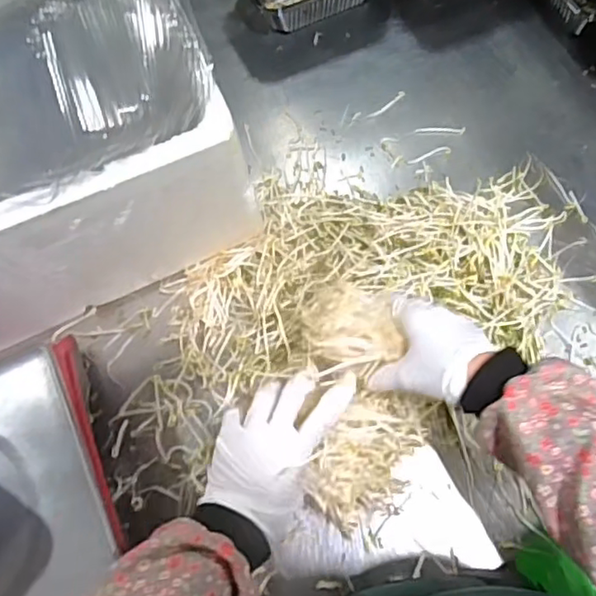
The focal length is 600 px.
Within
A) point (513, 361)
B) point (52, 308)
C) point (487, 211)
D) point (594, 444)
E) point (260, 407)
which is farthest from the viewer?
point (487, 211)

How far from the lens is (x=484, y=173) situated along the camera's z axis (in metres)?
0.681

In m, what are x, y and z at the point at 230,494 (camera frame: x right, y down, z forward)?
(-0.051, 0.153, 0.508)

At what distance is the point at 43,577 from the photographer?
500 millimetres

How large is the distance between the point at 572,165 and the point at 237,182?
40.9 centimetres

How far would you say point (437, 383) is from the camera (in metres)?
0.469

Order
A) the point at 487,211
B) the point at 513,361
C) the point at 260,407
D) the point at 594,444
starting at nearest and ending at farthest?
the point at 594,444 < the point at 513,361 < the point at 260,407 < the point at 487,211

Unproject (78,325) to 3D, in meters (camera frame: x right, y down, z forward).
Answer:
(-0.227, 0.025, 0.667)

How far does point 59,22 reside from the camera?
1.336ft

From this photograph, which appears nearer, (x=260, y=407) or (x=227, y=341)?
(x=260, y=407)

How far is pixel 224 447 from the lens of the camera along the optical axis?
1.734 feet

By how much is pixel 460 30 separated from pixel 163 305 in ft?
1.700

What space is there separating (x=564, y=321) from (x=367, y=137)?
0.312 m

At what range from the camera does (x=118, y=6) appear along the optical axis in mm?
417

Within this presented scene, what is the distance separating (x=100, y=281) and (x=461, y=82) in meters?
0.483

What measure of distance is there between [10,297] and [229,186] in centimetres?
21.2

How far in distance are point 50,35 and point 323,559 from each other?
487mm

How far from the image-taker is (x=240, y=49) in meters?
0.753

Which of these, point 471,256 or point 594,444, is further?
point 471,256

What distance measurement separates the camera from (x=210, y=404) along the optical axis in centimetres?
63.2

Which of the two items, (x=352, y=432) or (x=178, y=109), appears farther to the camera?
(x=352, y=432)

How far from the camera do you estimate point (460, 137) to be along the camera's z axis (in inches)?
27.33

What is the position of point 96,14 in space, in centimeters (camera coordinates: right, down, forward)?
(-13.9, -19.7, 41.4)
